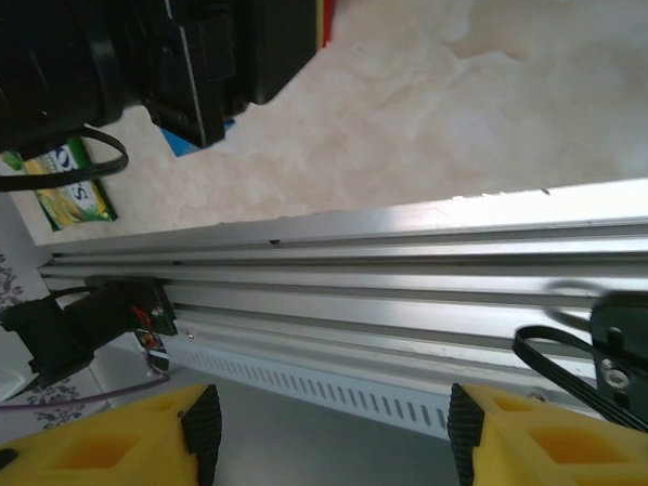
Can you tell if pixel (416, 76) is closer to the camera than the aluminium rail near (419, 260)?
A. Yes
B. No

A

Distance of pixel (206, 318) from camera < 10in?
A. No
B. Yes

A

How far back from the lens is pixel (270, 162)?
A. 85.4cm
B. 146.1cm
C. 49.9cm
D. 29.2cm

D

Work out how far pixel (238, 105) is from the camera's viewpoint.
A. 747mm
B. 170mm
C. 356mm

B

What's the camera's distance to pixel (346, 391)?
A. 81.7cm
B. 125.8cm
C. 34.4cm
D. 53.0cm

C

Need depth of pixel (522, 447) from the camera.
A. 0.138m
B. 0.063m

B

